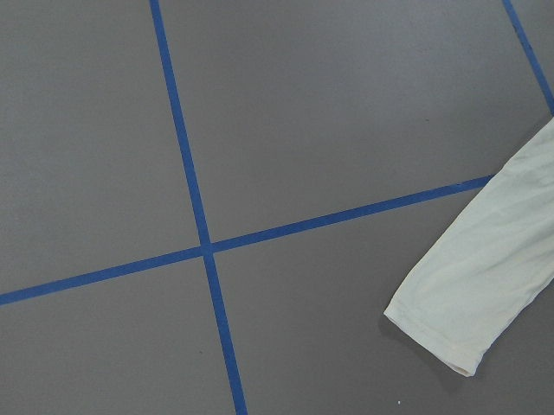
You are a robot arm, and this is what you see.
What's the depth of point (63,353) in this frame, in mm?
366 mm
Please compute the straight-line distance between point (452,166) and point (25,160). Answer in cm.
43.8 cm
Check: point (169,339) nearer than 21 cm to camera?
no
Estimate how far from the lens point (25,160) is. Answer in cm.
40.7 cm
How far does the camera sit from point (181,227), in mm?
396 mm
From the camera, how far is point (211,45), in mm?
444 mm
